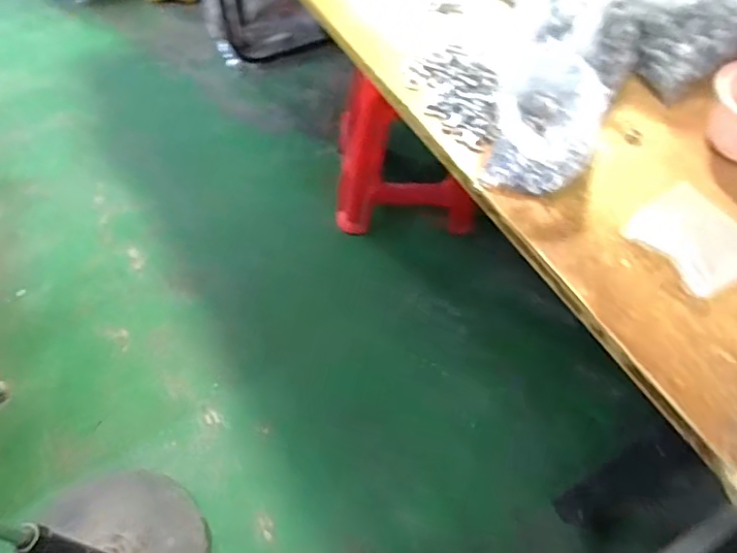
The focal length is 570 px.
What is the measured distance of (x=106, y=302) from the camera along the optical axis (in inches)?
58.41

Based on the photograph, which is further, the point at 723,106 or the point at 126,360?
the point at 126,360

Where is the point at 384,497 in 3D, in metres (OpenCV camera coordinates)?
(0.035, 0.489, 1.267)

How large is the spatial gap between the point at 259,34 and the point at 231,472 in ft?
4.869

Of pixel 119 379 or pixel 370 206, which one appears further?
pixel 370 206

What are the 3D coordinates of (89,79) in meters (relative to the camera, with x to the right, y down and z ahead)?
(-0.920, -0.648, 1.890)

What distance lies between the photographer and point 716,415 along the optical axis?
62.1 cm

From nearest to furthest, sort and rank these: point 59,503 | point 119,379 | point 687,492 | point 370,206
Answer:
1. point 687,492
2. point 59,503
3. point 119,379
4. point 370,206

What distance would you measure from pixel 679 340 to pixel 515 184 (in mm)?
281

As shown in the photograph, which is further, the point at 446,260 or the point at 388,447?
the point at 446,260

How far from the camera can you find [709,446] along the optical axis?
1.962 feet

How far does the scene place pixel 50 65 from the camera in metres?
1.947

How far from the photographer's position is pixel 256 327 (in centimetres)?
147.2

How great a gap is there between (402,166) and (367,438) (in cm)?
96.2

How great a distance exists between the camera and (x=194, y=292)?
152.7cm

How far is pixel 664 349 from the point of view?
2.208 ft

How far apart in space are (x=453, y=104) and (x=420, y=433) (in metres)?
0.794

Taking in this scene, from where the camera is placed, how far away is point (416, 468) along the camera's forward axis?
51.14 inches

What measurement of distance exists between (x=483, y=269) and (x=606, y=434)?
1.697 feet

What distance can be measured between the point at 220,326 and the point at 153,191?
0.539 meters

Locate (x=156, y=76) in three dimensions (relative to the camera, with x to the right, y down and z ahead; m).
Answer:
(-0.726, -0.684, 1.964)

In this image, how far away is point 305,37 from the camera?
205.9 cm

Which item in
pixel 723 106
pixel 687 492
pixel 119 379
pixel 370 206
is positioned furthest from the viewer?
pixel 370 206
